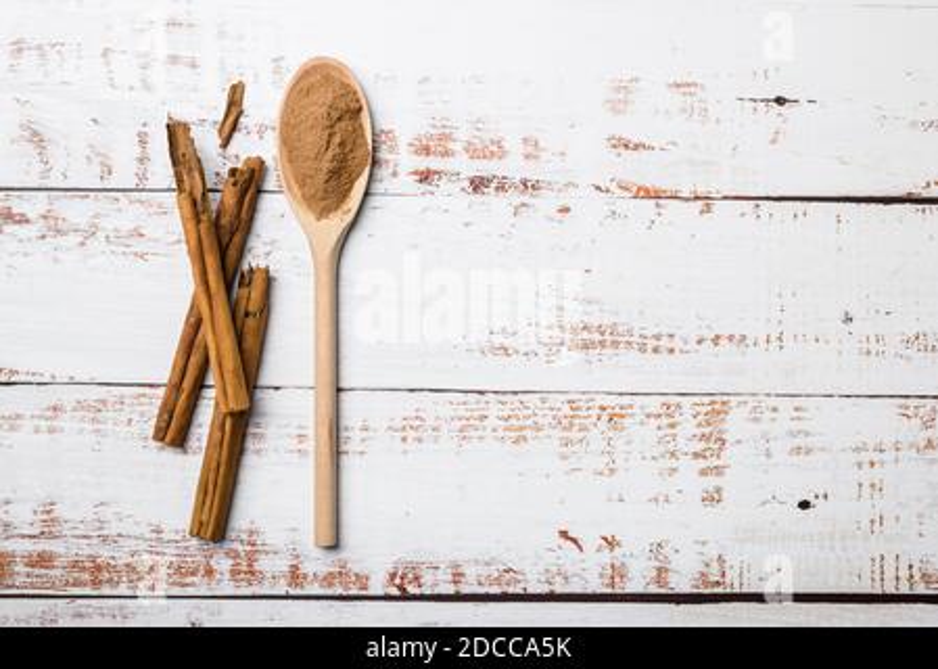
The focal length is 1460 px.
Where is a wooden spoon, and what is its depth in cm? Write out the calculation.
Location: (324, 295)
Edges: (320, 57), (324, 546)
Size in pixels = sqrt((324 - 320)^2 + (546 - 57)^2) = 489 px
Real size ≈ 25.1 cm
Distance = focal length * real size / size in pixels = 1460 * 25.1 / 489 = 74.9 cm
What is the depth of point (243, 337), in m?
0.752
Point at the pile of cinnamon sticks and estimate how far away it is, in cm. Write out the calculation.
Location: (216, 316)
Edges: (212, 538), (232, 86)
Size in pixels = sqrt((232 - 212)^2 + (538 - 86)^2) = 452 px
Real size ≈ 23.2 cm
Distance = focal length * real size / size in pixels = 1460 * 23.2 / 452 = 74.9 cm
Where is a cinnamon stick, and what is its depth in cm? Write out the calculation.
Location: (207, 270)
Edges: (176, 122), (235, 410)
Size in pixels = sqrt((235 - 176)^2 + (410 - 122)^2) = 294 px
Real size ≈ 15.0 cm
Distance = focal length * real size / size in pixels = 1460 * 15.0 / 294 = 74.5 cm
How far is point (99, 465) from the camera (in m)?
0.760
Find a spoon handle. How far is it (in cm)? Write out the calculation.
Location: (326, 400)
Edges: (326, 249), (326, 546)
Size in pixels = 546 - 249 = 297 px
Real size ≈ 15.2 cm
Distance = focal length * real size / size in pixels = 1460 * 15.2 / 297 = 74.7 cm
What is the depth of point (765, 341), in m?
0.763
